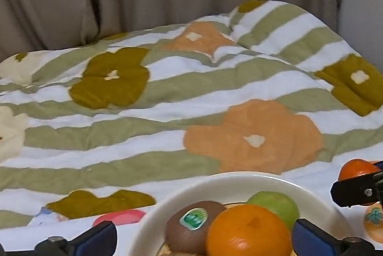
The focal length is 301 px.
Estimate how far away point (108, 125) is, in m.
0.697
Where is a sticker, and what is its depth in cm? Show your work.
Location: (194, 224)
Opposite edges: (186, 228), (202, 207)
Span in the image = √((202 − 186)² + (228 − 207)²) = 26 px
Physical span ≈ 2.2 cm
Distance = focal length × physical span ÷ span in the image = 301 × 2.2 ÷ 26 = 25.5 cm
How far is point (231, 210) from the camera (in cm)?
20.0
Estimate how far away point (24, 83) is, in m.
0.950
